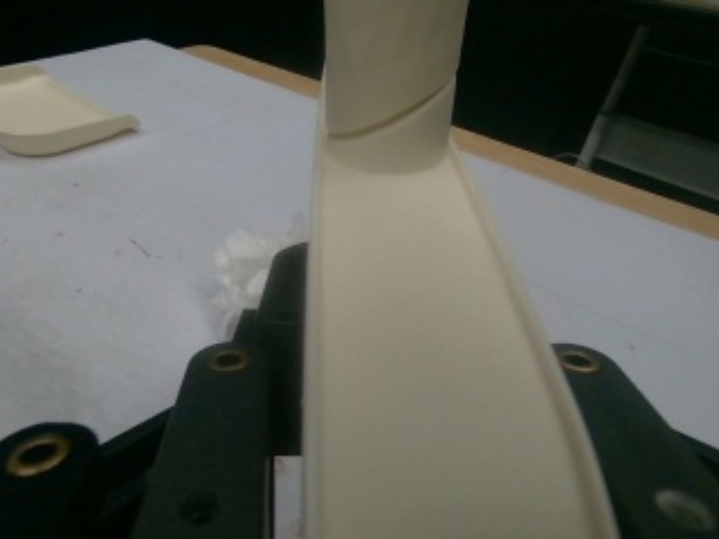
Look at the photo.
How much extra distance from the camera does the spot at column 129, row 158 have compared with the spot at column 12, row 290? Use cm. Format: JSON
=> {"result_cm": 12.8}
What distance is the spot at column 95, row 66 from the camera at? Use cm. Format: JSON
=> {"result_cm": 53.7}
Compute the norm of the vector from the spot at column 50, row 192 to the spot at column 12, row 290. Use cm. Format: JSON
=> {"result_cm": 10.6}
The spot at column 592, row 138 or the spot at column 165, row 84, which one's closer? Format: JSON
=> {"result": "spot at column 165, row 84"}
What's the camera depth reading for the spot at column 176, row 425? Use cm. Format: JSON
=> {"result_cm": 6.0}
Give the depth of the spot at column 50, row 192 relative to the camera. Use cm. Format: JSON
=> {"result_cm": 33.2}
